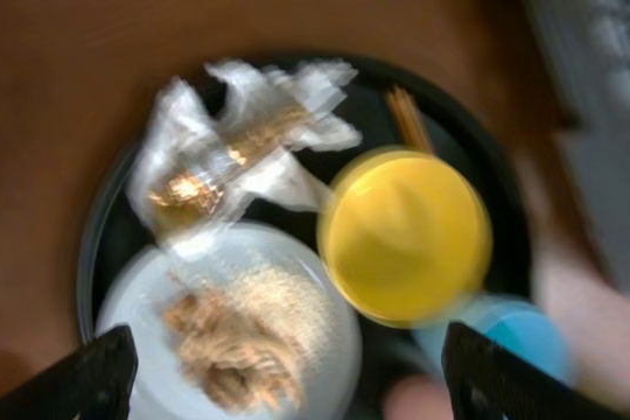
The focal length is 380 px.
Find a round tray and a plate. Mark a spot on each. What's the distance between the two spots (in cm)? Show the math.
Round tray: pixel (91, 252), depth ≈ 26.8 cm
Plate: pixel (147, 321), depth ≈ 27.7 cm
Difference in the image plane ≈ 6.3 cm
Depth difference = 27.7 - 26.8 = 0.9 cm
Total distance = √(difference in the image plane² + depth difference²) = √(6.3² + 0.9²) = 6.4 cm
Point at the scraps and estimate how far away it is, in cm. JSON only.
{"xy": [229, 349], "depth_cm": 27.8}
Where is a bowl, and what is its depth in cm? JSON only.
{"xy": [403, 233], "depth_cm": 31.4}
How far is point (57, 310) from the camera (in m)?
0.279
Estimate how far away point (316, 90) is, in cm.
28.8
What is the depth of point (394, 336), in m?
0.318
